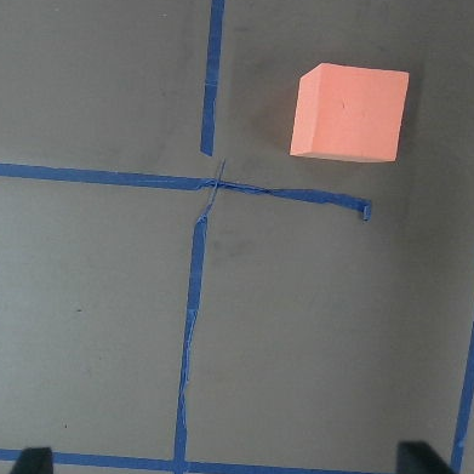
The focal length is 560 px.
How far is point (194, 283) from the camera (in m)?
0.458
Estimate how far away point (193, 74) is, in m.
0.434
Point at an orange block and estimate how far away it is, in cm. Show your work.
Position in the image: (350, 107)
Endpoints: (296, 108), (400, 119)
Apparent size = √((400 - 296)² + (119 - 108)²) = 105 px
Real size ≈ 7.7 cm
Depth = focal length × real size / apparent size = 560 × 7.7 / 105 = 41.1 cm
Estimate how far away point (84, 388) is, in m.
0.470
